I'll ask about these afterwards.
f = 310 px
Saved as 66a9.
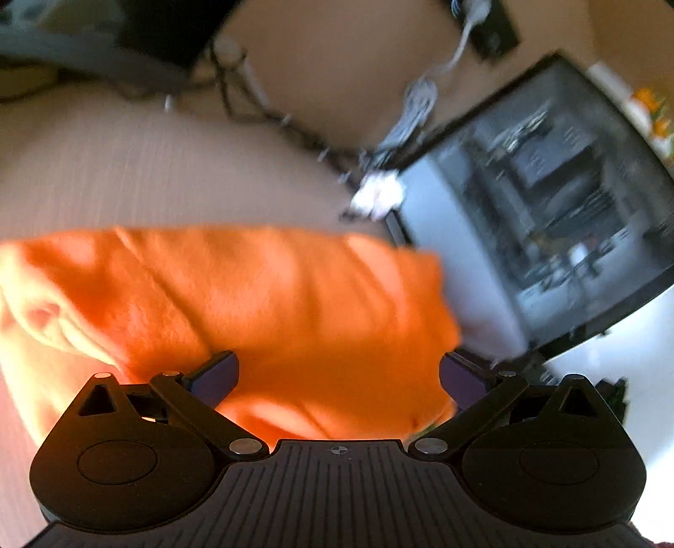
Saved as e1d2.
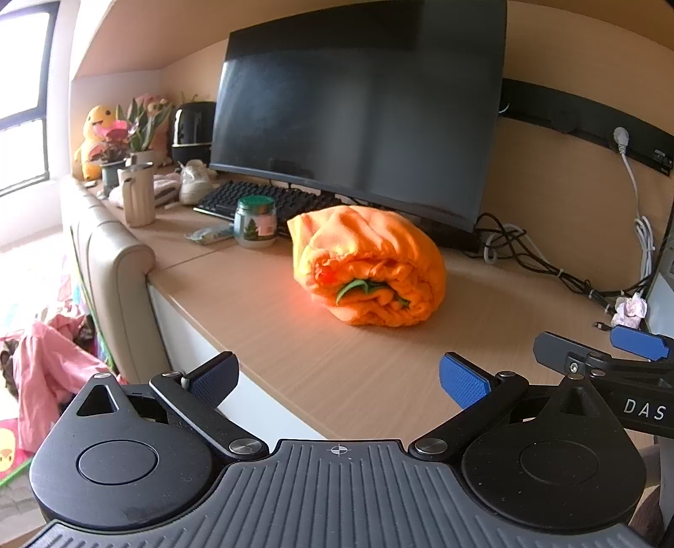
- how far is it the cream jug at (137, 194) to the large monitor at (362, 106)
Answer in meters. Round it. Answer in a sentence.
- The 3D distance between the cream jug at (137, 194) and the large monitor at (362, 106) comes to 0.54 metres.
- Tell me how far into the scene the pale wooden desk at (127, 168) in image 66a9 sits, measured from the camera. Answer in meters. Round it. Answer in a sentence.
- The camera sees the pale wooden desk at (127, 168) in image 66a9 at a depth of 0.20 metres.
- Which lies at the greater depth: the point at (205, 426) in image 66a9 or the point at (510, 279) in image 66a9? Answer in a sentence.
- In terms of distance to the camera, between the point at (205, 426) in image 66a9 and the point at (510, 279) in image 66a9 the larger belongs to the point at (510, 279) in image 66a9.
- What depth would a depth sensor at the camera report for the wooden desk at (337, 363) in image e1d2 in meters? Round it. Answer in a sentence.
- The image puts the wooden desk at (337, 363) in image e1d2 at a depth of 0.33 metres.
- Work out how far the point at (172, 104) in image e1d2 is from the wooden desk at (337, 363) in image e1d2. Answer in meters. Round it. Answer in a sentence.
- The point at (172, 104) in image e1d2 and the wooden desk at (337, 363) in image e1d2 are 1.82 metres apart.
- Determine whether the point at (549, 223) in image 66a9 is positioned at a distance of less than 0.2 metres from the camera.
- No
